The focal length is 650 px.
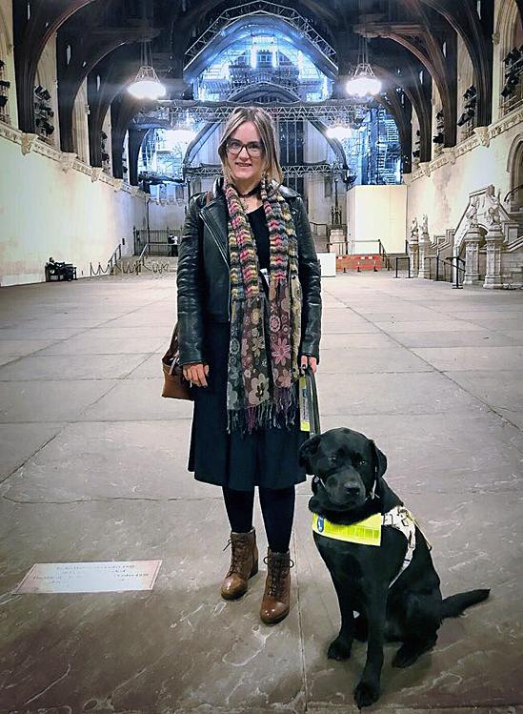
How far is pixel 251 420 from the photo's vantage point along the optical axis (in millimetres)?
2453

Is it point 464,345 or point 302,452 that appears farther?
point 464,345

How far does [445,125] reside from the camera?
104 ft

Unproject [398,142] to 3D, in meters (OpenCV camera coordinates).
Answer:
(9.19, -14.37, 43.66)

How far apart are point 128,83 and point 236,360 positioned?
36279mm

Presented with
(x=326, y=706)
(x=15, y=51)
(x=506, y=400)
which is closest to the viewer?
(x=326, y=706)

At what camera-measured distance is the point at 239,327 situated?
2.40m

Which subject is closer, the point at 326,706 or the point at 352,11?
the point at 326,706

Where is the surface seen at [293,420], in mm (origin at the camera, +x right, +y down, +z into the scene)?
(126, 249, 2543)

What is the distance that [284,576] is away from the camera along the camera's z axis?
2525 mm

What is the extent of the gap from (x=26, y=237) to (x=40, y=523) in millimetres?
25681

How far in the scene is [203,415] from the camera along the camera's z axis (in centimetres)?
260

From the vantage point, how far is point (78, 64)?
3027cm

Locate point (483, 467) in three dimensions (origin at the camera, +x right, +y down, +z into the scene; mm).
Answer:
(1343, 669, 3941)

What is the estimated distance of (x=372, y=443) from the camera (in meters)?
2.07

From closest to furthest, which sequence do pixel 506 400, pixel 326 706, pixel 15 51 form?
pixel 326 706
pixel 506 400
pixel 15 51

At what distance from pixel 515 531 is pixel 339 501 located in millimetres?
1556

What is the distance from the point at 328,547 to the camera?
6.75 ft

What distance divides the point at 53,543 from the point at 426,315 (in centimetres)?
1071

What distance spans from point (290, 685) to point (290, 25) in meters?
42.3

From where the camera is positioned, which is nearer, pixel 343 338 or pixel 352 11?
pixel 343 338

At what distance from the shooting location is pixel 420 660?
2180 mm

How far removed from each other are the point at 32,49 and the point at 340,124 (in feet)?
54.7
